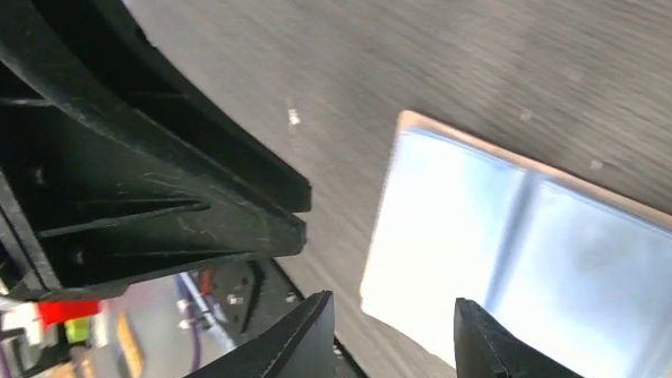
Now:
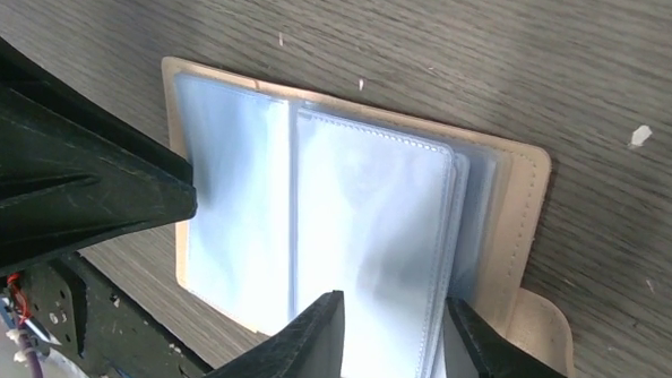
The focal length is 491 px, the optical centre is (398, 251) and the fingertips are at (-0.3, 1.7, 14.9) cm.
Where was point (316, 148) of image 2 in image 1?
[551, 215]
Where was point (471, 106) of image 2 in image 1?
out of view
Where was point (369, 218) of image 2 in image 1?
[592, 283]
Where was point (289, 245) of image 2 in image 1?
[487, 286]
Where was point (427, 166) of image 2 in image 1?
[666, 253]
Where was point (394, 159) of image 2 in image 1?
[634, 241]
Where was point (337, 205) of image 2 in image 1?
[559, 264]
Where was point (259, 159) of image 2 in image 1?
[481, 211]
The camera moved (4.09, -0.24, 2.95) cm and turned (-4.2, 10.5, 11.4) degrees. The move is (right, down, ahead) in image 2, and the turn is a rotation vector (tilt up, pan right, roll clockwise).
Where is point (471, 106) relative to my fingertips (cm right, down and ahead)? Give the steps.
Same point in image 1: out of view, so can't triangulate
Estimated depth: about 13.3 cm
Right of the camera = (x - centre x) * depth / focal length = (471 - 398) * 13.3 / 491 = 2.0 cm
Down from the camera = (y - centre y) * depth / focal length = (106 - 251) * 13.3 / 491 = -3.9 cm
Offset = (right, down, depth) - fingertips = (2.0, -3.9, 13.3) - (-0.3, 1.7, 14.9) = (2.3, -5.6, -1.6) cm
Between the fingers? no
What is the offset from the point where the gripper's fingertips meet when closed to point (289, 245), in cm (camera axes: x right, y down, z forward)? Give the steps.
Same point in image 1: (487, 286)
Lens distortion: small
Corrected for the turn = (487, 286) rotated by (4.2, -10.5, -11.4) degrees = (398, 241)
Disparity in x = 398 - 289 = 109 px
Pixels from centre = 398 - 398 = 0 px
Depth = (focal length * move right - pixels from centre * move ahead) / disparity = (491 * 4.09 - 0 * 2.95) / 109 = (2008.19 - 0) / 109 = 2008.19 / 109 = 18.4 cm
Right of the camera = (x - centre x) * depth / focal length = (289 - 398) * 18.4 / 491 = -4.1 cm
Down from the camera = (y - centre y) * depth / focal length = (245 - 251) * 18.4 / 491 = -0.2 cm
Offset = (right, down, depth) - fingertips = (-4.1, -0.2, 18.4) - (-0.3, 1.7, 14.9) = (-3.8, -1.9, 3.5) cm
Between the fingers? no
